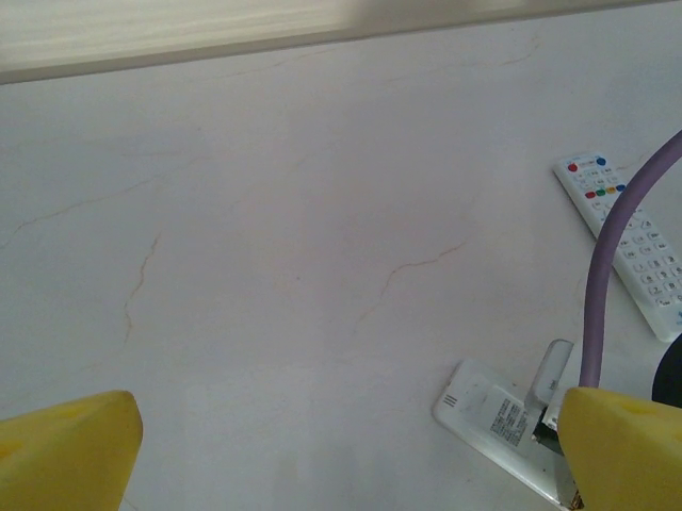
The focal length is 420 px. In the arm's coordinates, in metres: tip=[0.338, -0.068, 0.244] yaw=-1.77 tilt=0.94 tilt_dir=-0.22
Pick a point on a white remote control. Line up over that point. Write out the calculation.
White remote control: at (647, 265)
Spot straight below the gripper: (338, 456)
Gap right in the image ≈ 0.254 m
Gap up in the image ≈ 0.139 m
Image right, in the arm's axes = (cos(yaw), sin(yaw)) = (cos(-1.77), sin(-1.77)) = (-0.198, -0.980)
Image up, in the arm's axes = (-sin(yaw), cos(yaw)) = (0.980, -0.198)
Move = gap right × image right + gap up × image up = 0.254 × (-0.198, -0.980) + 0.139 × (0.980, -0.198) = (0.086, -0.276) m
Goal = tip + move = (0.338, -0.068) + (0.086, -0.276) = (0.424, -0.344) m
Length of the move = √(0.086² + (-0.276)²) = 0.289 m
Lined up already (within 0.02 m)? 0.289 ≥ 0.02, so no
